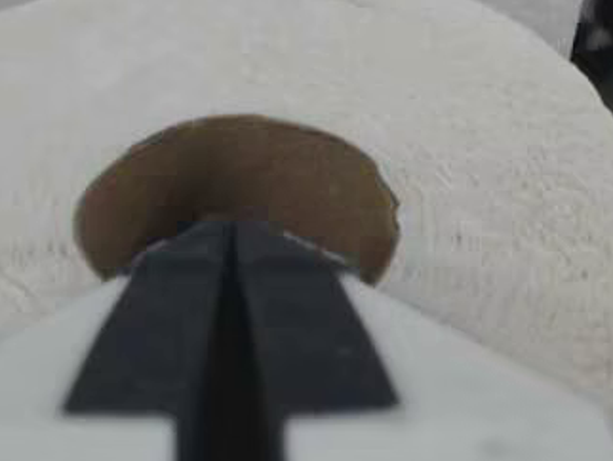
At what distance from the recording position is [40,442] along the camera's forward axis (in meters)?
0.069

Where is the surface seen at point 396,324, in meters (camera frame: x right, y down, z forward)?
(0.006, 0.007, 0.088)

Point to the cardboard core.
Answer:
[246, 180]

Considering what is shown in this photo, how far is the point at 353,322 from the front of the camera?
0.088 m

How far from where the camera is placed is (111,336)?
0.281 ft

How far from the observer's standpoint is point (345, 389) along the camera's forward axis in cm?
7.7

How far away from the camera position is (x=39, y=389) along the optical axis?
7.6 cm

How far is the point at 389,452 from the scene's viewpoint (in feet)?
0.227

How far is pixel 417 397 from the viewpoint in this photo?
0.076m

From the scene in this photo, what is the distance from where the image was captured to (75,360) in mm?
81

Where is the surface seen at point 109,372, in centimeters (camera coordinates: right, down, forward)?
(-1.3, 0.9, 7.9)
